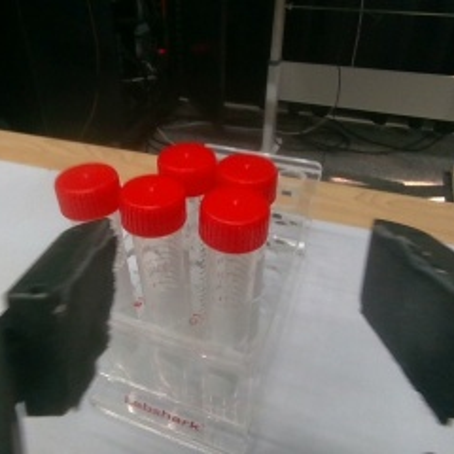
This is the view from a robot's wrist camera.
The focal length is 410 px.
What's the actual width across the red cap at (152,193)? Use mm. It's about 19 mm across.
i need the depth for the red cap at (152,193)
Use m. Looks like 0.125 m.
